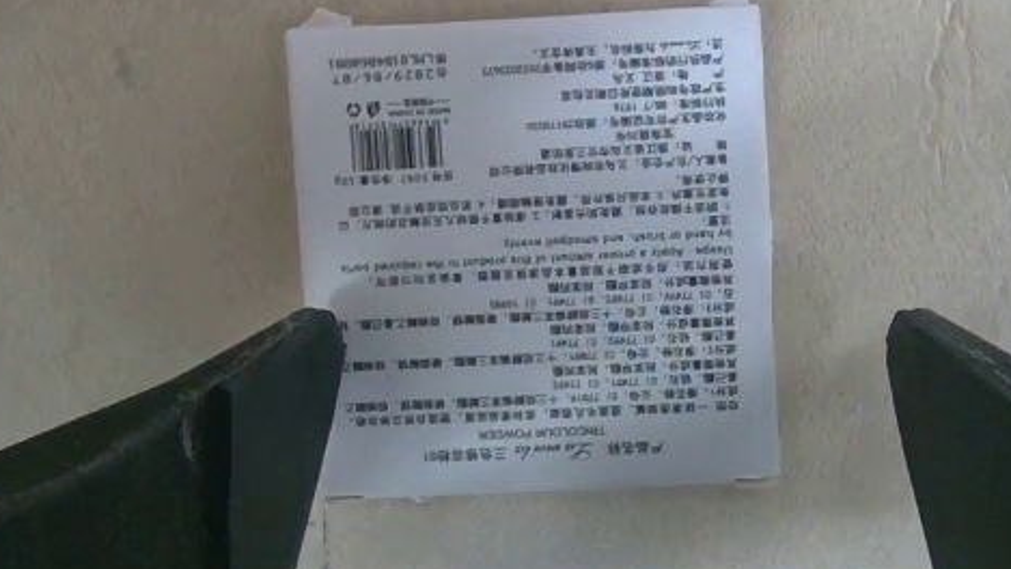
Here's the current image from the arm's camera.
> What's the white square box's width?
8.5cm
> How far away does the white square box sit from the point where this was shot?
16.8cm
